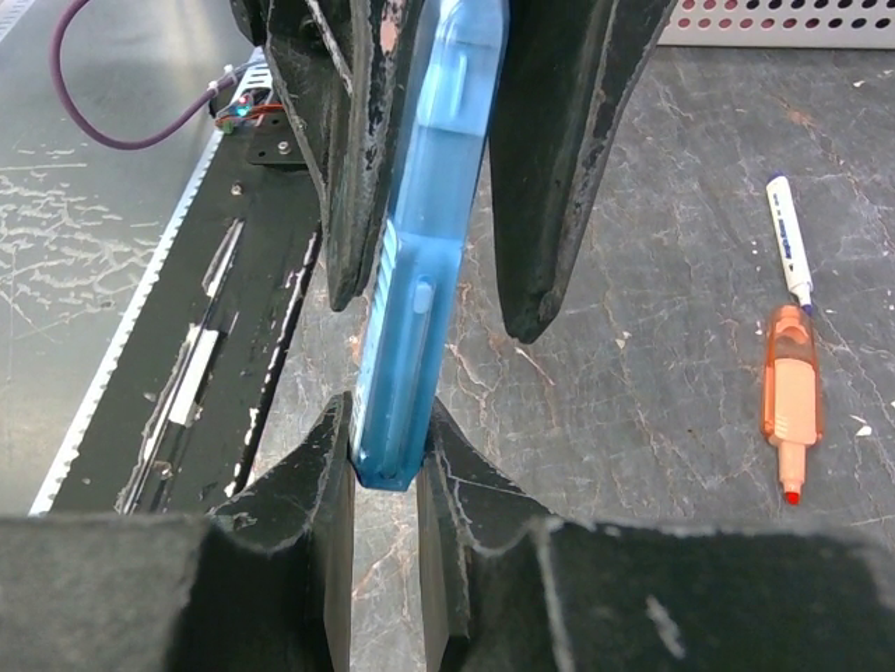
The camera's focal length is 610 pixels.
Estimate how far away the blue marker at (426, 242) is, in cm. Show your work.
True size ≈ 1.2 cm
Edge pixels: (382, 234), (464, 249)
Apparent size = √((464 − 382)² + (249 − 234)²) = 83 px
Distance = focal length × true size / apparent size = 610 × 1.2 / 83 = 8.8 cm
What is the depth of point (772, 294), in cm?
36.3
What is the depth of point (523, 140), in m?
0.110
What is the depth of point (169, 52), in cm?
62.2
